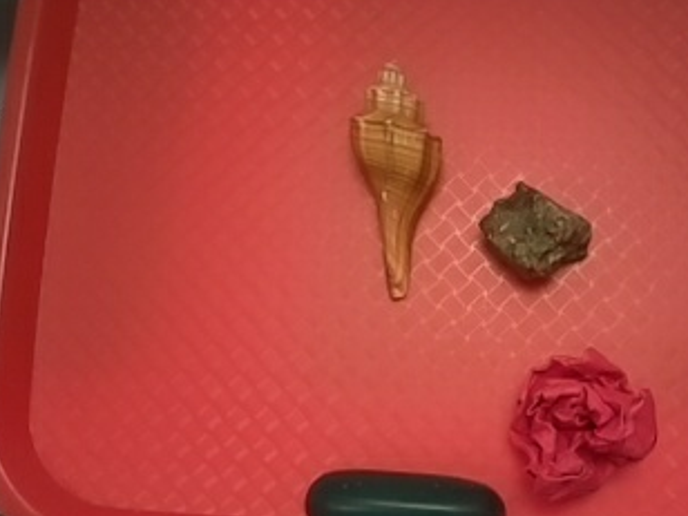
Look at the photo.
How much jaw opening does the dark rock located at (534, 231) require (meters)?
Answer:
Roughly 0.039 meters.
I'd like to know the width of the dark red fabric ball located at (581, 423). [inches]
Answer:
Somewhere near 1.8 inches.
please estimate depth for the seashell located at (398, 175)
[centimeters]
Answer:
27.4 centimeters.
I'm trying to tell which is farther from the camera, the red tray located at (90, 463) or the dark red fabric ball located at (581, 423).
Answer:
Farther: the red tray
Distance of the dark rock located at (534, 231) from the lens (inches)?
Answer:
Close to 10.7 inches.
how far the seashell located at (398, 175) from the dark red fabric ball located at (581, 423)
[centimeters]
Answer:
I'd say 11.3 centimeters.
